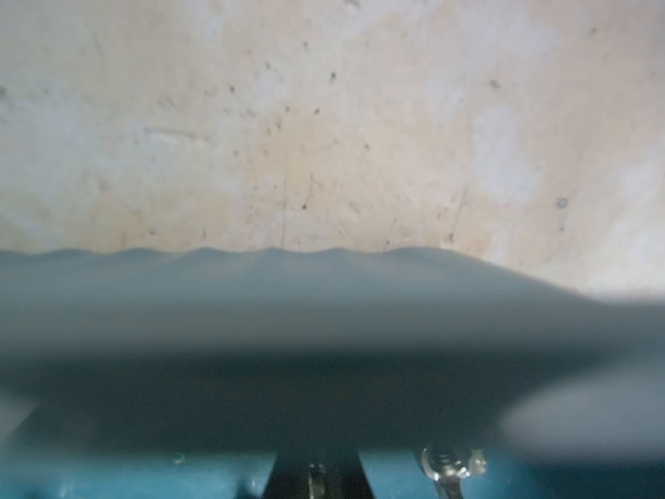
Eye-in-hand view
Input: Camera distance of the spot at <314, 41>? (Unit: centimeters)
Output: 6.4 centimetres
Input: Range to the spot at <263, 53>? (Unit: centimeters)
Output: 6.3 centimetres
Input: Are the camera and the spot at <626, 182> separated by more than 3 centimetres? Yes or no?
Output: yes
Input: If I'm looking through this camera, how far away is the spot at <333, 246>? (Unit: centimeters)
Output: 7.6 centimetres
Input: Tell me how far into the scene the spot at <433, 55> sits, measured from the camera. (Unit: centimeters)
Output: 6.6 centimetres
Input: I want to know how far the spot at <182, 186> is from the camera. (Unit: centimeters)
Output: 6.9 centimetres
Input: Depth to the spot at <18, 153>, please. (Unit: centimeters)
Output: 6.4 centimetres
